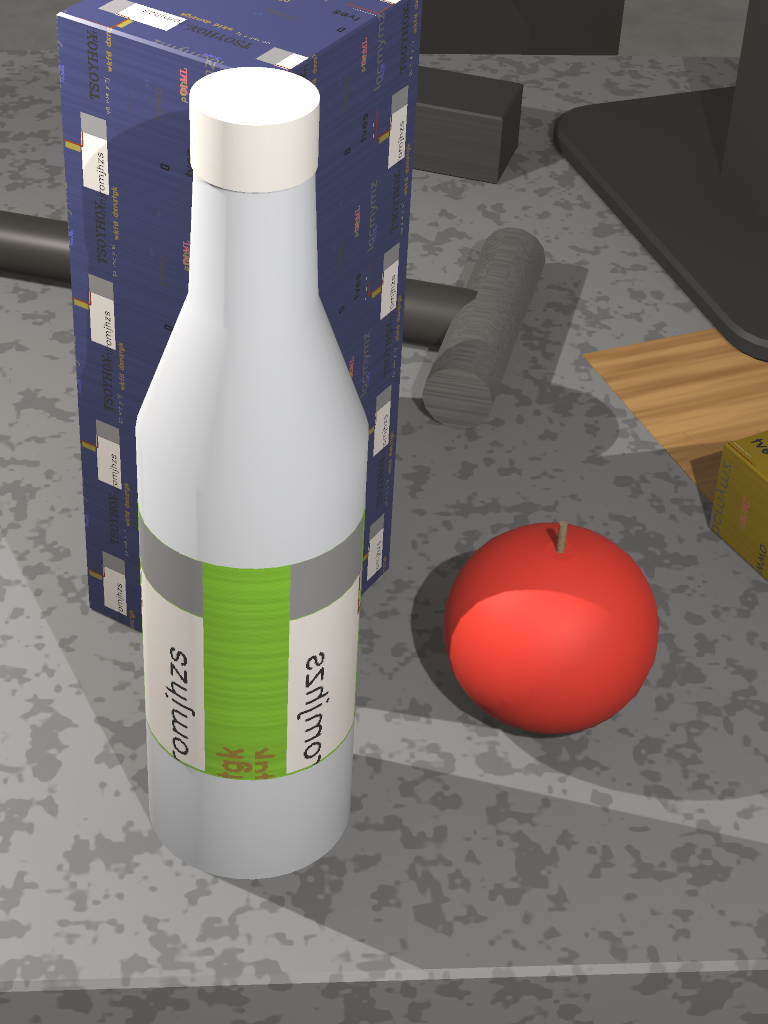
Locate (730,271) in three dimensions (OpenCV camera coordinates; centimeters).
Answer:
(14.4, -10.0, 85.1)

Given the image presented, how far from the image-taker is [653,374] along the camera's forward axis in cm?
80.5

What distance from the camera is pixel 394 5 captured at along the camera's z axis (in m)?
0.56

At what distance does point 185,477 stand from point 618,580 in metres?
0.16

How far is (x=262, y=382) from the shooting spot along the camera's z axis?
495mm

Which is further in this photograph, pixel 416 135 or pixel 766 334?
pixel 416 135

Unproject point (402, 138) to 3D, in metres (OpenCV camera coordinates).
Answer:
(0.005, -0.109, 0.596)

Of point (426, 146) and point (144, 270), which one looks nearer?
point (144, 270)

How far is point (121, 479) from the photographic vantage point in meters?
0.64

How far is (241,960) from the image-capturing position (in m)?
0.56

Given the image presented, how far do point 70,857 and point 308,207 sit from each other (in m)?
0.22

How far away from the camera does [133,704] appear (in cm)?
64.3

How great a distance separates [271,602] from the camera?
20.67 inches

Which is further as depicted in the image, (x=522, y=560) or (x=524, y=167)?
(x=524, y=167)

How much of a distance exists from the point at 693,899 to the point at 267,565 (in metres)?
0.17

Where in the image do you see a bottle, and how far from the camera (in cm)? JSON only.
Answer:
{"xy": [251, 506], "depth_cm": 50.5}

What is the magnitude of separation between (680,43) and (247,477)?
2.37 m

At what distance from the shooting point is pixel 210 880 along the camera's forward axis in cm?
58.6
